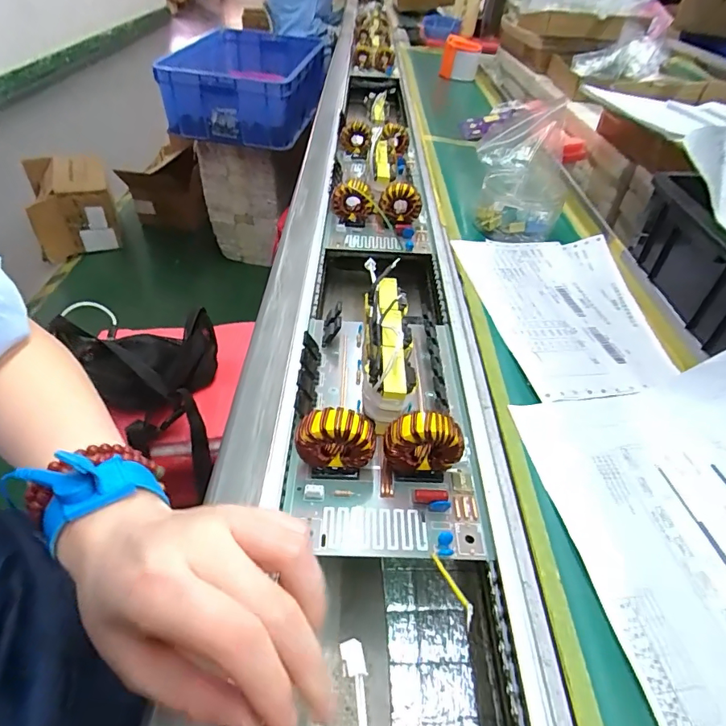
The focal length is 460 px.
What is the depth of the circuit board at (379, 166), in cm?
62.6
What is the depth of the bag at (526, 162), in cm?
53.5
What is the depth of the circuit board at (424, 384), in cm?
33.8
